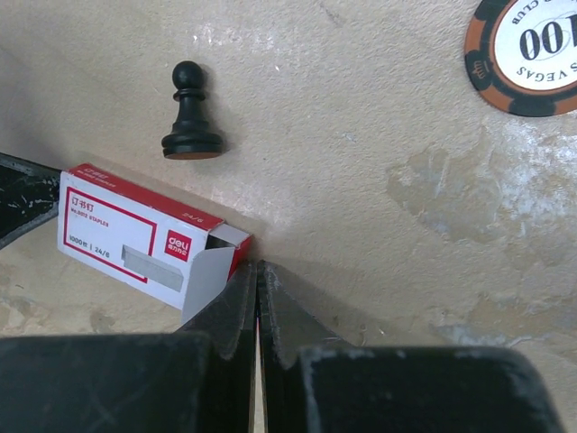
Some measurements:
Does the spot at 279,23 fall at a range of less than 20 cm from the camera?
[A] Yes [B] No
A
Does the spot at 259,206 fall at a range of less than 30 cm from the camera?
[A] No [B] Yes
B
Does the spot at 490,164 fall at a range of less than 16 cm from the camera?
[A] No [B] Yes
B
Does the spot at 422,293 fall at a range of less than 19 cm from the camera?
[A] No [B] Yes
B
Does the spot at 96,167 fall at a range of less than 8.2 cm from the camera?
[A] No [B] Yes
A
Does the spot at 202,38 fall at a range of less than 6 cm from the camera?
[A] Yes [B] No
B
